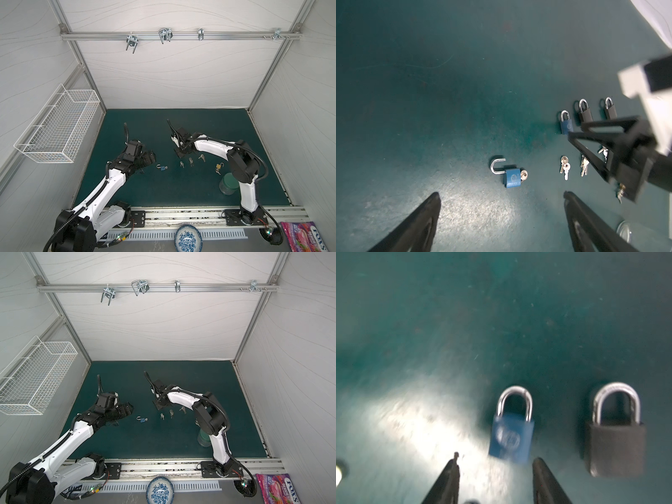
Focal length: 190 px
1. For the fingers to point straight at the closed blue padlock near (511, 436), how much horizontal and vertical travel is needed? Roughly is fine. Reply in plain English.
It needs 0.01m right and 0.00m up.
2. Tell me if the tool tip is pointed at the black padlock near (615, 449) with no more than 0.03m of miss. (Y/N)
N.
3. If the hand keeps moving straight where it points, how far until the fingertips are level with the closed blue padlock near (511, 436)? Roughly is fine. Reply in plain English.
Estimated 0.02m.
